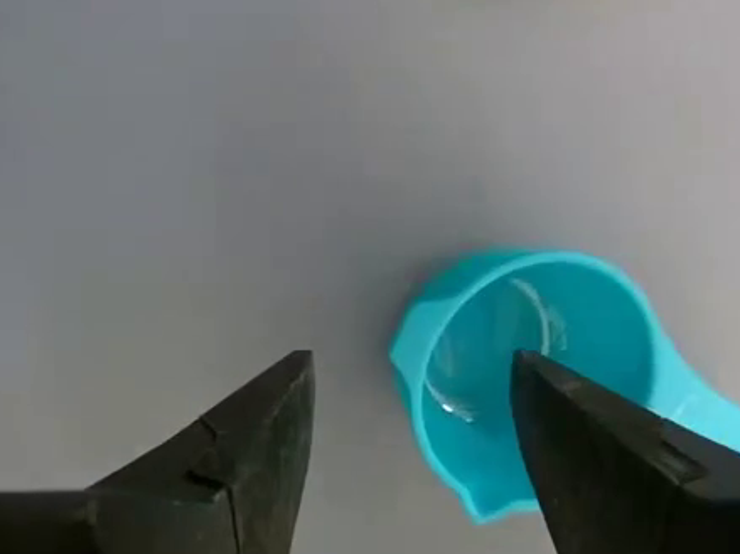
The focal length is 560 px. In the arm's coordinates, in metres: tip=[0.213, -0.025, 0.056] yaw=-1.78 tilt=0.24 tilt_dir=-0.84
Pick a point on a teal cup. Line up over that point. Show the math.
Teal cup: at (605, 337)
Going straight down, the gripper lands at: (377, 311)
Offset right in the image: about 0.064 m
Offset up in the image: about -0.005 m
Image right, in the arm's axes = (cos(yaw), sin(yaw)) = (cos(-1.78), sin(-1.78)) = (-0.208, -0.978)
Image up, in the arm's axes = (-sin(yaw), cos(yaw)) = (0.978, -0.208)
Move = offset right * image right + offset up * image up = 0.064 * (-0.208, -0.978) + (-0.005) * (0.978, -0.208) = (-0.018, -0.062) m
Target = tip + move = (0.213, -0.025) + (-0.018, -0.062) = (0.195, -0.087) m
Distance to move = sqrt((-0.018)^2 + (-0.062)^2) = 0.065 m
Lined up already (within 0.02 m)? 0.065 >= 0.02, so no
